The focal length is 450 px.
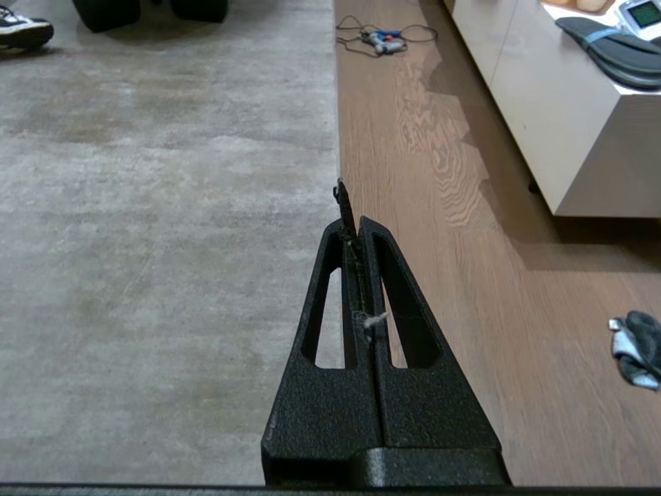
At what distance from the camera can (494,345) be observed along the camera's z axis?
0.902m

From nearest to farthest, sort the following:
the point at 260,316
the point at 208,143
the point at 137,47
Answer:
the point at 260,316 → the point at 208,143 → the point at 137,47

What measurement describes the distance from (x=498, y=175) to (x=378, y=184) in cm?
35.4

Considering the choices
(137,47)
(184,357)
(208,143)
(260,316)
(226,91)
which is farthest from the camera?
(137,47)

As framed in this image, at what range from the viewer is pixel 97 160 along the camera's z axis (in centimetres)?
123.3

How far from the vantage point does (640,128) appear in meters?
0.847

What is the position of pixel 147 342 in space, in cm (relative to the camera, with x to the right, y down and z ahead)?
(-36.5, 18.8, 86.6)

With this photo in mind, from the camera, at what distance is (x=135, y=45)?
67.75 inches

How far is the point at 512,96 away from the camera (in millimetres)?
1244

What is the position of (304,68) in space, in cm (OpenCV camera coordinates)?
(-9.8, -66.1, 164.9)

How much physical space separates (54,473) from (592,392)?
0.947m

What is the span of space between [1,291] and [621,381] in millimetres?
1278

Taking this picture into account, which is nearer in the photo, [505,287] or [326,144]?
[505,287]

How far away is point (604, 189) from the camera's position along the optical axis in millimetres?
957

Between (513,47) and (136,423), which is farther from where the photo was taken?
(513,47)

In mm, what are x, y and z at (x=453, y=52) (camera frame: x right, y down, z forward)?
(489, -780, 1800)

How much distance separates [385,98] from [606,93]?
812 mm

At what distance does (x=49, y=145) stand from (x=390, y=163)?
996 mm

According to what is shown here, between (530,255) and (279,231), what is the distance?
60.4cm

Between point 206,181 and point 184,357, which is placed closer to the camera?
point 184,357

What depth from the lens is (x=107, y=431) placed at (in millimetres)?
751

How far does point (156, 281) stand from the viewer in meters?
0.966

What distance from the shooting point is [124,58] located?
1.641 m
